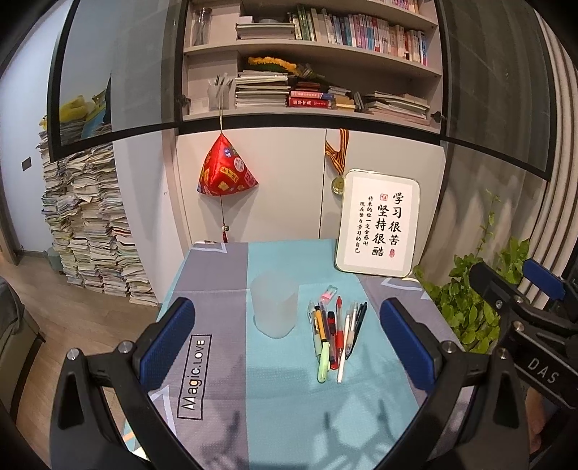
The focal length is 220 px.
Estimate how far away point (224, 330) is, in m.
0.36
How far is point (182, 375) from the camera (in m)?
0.27
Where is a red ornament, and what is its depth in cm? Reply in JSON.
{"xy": [225, 175], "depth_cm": 59.0}
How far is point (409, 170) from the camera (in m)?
0.75
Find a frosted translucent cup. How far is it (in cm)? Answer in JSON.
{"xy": [274, 291], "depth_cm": 35.0}
